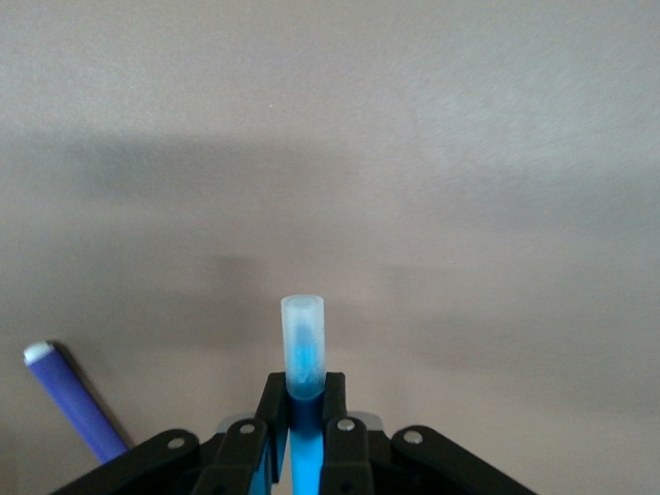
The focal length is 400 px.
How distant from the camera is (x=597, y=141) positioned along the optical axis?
210 millimetres

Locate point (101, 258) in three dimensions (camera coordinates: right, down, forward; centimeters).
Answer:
(-13.0, 0.5, 22.4)

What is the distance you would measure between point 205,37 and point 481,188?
0.530ft

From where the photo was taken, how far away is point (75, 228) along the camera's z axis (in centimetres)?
21.9

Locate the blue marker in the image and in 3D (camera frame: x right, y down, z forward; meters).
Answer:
(303,347), at (-0.010, 0.035, 0.142)

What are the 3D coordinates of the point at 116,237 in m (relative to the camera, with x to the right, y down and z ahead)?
(-0.120, -0.006, 0.221)

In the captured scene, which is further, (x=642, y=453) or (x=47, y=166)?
(x=642, y=453)

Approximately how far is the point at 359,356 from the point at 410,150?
123 millimetres

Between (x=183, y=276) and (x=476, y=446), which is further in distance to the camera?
(x=476, y=446)

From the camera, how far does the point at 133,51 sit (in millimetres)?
197

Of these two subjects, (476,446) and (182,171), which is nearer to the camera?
(182,171)

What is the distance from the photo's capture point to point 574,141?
0.210 metres

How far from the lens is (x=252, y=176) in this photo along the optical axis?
0.700ft

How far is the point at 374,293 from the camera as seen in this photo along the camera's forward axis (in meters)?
0.231

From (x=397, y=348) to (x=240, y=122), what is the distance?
15.6cm

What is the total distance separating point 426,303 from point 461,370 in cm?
5.1

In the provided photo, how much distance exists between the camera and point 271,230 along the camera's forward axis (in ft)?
0.724

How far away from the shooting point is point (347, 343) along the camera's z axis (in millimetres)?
239
